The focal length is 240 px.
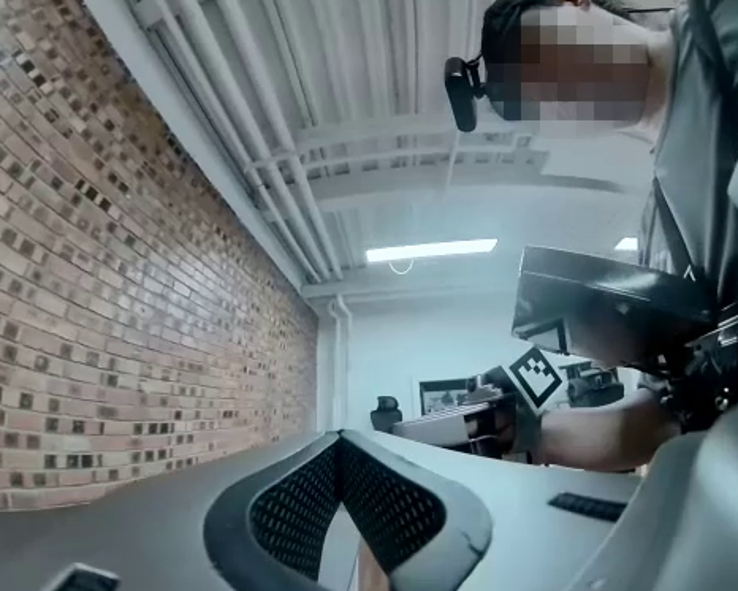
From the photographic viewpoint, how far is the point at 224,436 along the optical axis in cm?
113.8

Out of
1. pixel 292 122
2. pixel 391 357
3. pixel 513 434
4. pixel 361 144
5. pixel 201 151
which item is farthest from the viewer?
pixel 391 357

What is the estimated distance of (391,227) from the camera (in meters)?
2.64

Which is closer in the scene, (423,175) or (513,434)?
(513,434)

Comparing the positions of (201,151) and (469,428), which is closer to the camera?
(469,428)

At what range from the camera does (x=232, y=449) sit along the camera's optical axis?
118.2 cm

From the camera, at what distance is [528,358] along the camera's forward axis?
225 millimetres

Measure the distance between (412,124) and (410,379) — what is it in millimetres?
2727

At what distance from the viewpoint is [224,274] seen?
1359mm

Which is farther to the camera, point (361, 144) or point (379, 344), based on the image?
point (379, 344)

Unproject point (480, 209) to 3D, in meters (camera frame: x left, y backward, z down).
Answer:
(-1.173, -2.354, -0.892)

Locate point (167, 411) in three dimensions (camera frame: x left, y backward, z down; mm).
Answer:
(894, -787, 520)

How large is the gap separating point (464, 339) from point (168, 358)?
3.15 metres

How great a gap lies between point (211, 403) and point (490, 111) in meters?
2.61

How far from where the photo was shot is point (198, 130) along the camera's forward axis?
106.6 cm

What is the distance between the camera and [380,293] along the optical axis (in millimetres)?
2966

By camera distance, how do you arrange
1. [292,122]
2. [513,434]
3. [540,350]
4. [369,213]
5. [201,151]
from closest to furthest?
[513,434]
[540,350]
[201,151]
[292,122]
[369,213]

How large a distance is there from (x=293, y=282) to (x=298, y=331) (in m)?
0.56

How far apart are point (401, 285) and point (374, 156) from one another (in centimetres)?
164.7

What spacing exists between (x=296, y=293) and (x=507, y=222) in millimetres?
2552

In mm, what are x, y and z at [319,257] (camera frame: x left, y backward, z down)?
(508, -2400, -394)

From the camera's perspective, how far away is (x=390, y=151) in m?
1.45

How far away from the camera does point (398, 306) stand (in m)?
3.39
